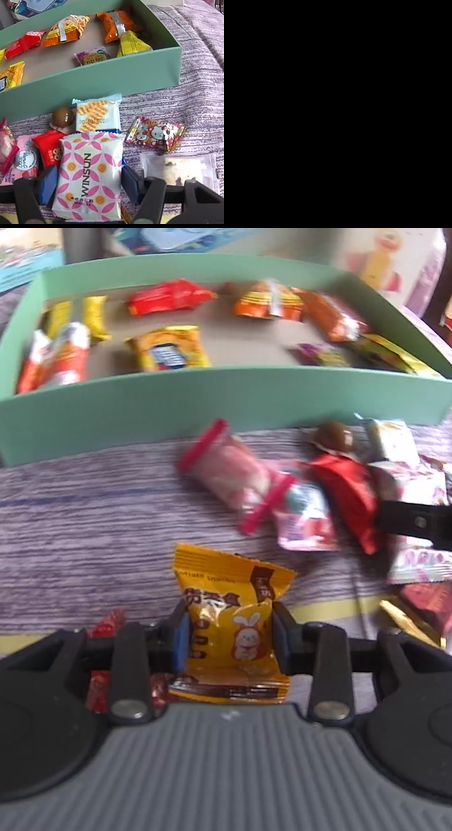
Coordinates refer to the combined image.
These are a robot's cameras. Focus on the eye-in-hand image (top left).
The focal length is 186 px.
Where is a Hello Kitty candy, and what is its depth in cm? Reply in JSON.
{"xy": [154, 134], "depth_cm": 16.9}
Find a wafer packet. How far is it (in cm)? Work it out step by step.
Location: (97, 116)
Edge pixels: (75, 113), (119, 113)
Size in the image = 119 - 75 = 44 px
Real size ≈ 4.6 cm
Distance = focal length × real size / size in the image = 186 × 4.6 / 44 = 19.4 cm
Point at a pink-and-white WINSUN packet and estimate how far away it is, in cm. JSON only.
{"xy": [91, 160], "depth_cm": 13.9}
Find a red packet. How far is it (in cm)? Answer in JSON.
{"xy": [50, 151], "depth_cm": 18.1}
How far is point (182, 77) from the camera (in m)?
0.21
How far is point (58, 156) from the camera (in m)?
0.18
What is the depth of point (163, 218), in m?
0.13
